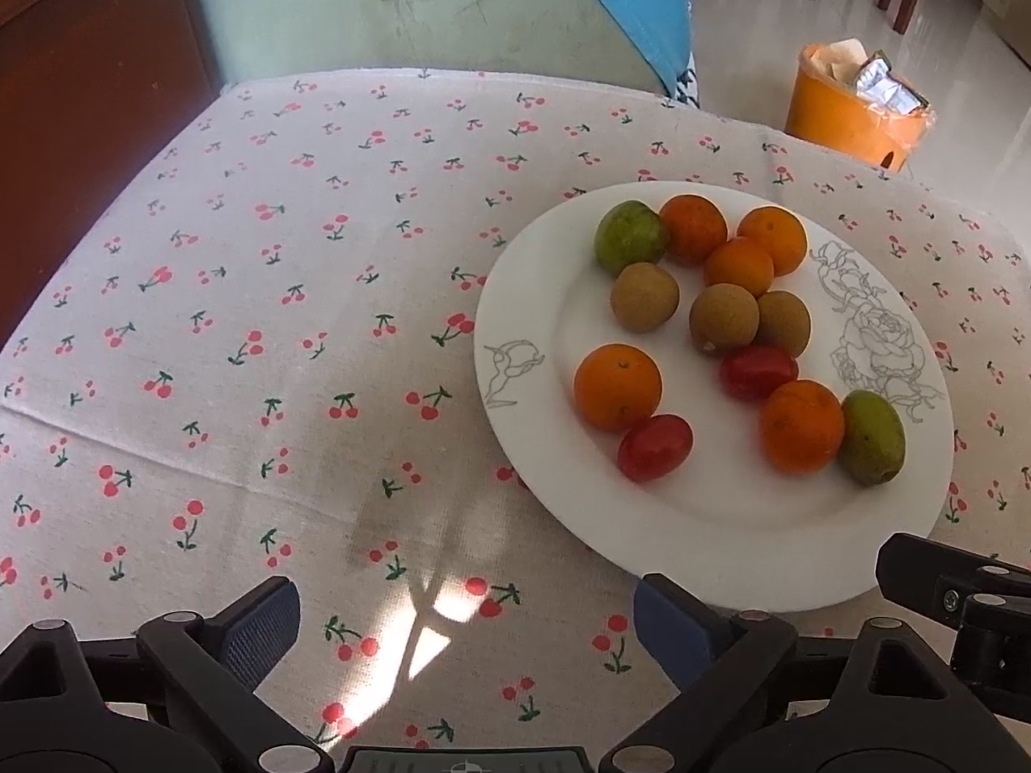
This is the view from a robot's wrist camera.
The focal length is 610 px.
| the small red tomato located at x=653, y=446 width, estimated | 20 millimetres |
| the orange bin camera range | 582 millimetres |
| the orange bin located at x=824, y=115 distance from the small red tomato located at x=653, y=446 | 686 millimetres |
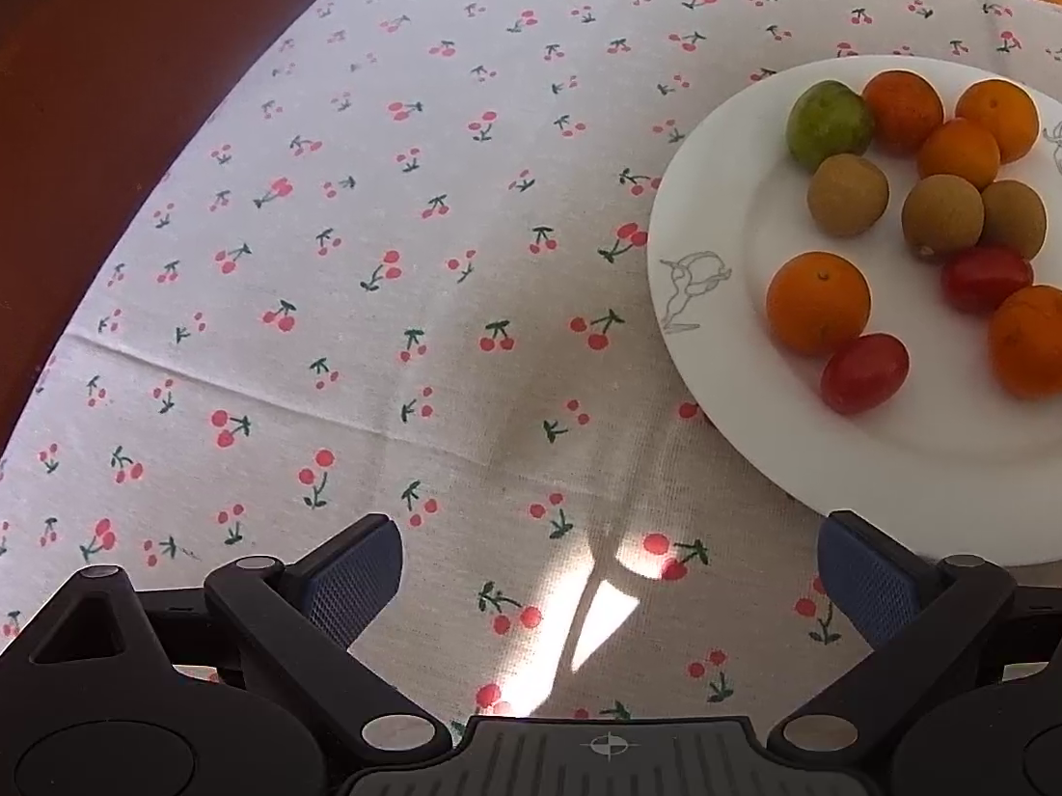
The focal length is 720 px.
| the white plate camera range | 180 millimetres |
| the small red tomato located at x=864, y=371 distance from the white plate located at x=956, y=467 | 37 millimetres |
